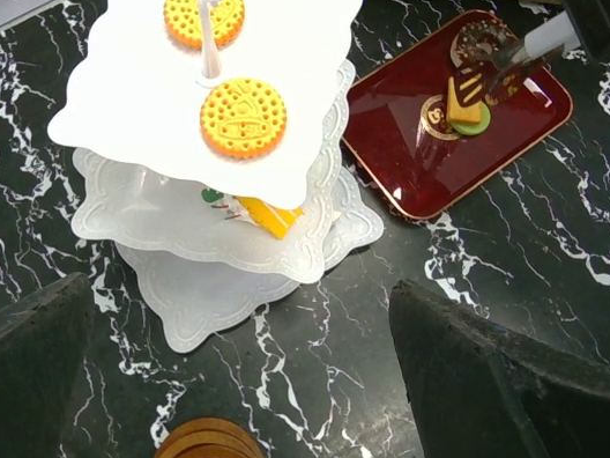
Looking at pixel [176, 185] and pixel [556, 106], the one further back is pixel [556, 106].
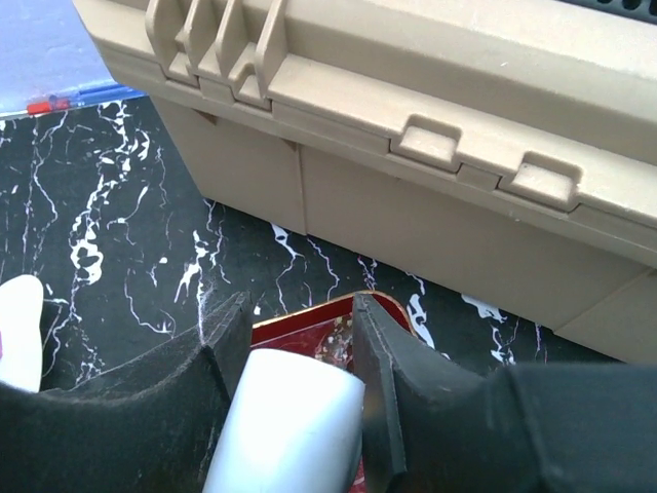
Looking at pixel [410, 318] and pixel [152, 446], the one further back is pixel [410, 318].
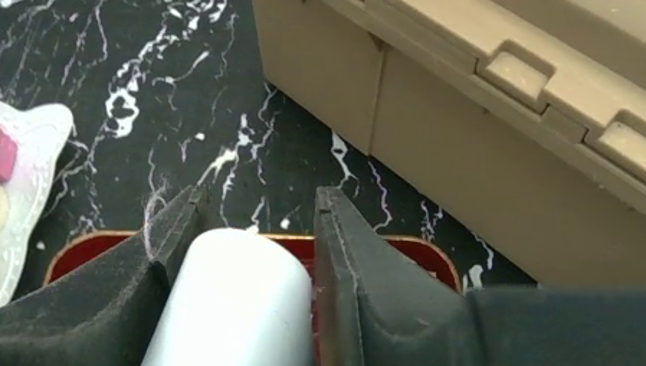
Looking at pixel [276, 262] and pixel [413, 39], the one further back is pixel [413, 39].
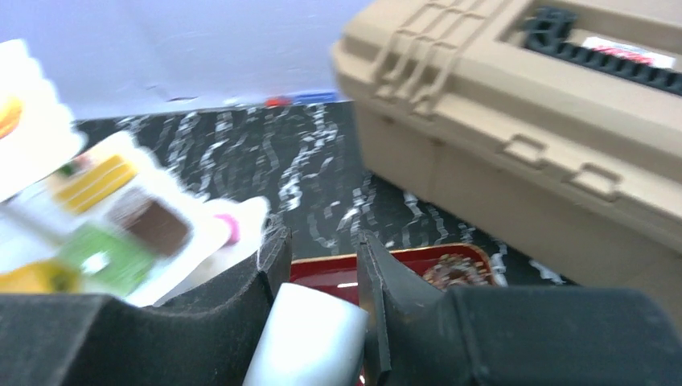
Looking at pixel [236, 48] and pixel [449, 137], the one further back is pixel [236, 48].
